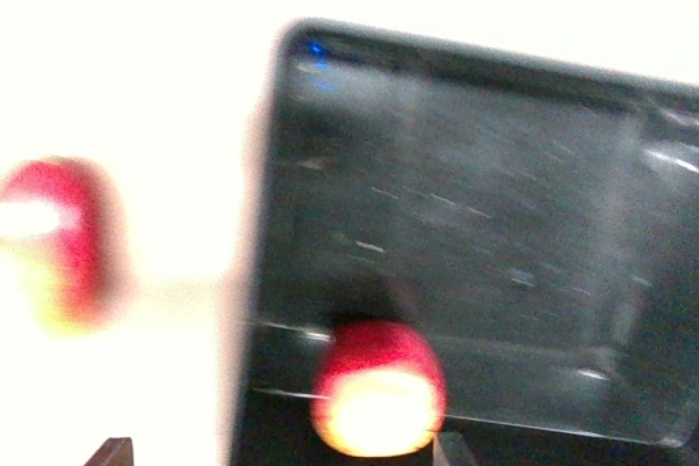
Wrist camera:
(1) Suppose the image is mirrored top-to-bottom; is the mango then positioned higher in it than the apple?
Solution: no
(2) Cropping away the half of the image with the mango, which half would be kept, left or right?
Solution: right
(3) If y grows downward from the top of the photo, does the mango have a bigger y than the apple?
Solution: no
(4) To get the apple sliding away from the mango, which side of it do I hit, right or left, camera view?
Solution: left
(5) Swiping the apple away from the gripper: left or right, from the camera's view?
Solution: right
